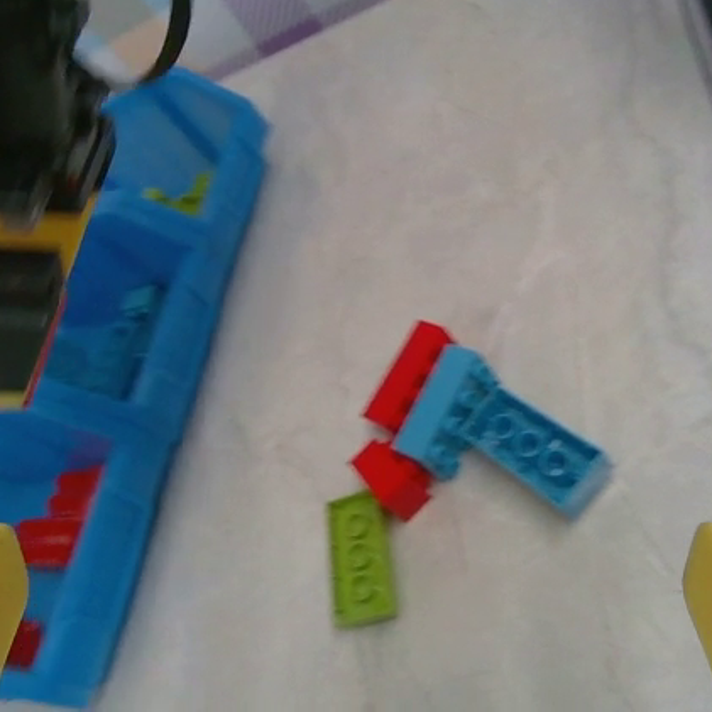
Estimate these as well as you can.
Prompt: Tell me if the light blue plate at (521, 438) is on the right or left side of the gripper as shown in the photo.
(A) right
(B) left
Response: (A)

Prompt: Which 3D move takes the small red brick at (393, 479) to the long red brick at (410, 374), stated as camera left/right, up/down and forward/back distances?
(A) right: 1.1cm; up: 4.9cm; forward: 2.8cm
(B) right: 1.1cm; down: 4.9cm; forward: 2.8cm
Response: (A)

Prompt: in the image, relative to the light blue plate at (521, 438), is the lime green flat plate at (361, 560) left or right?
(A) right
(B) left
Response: (B)

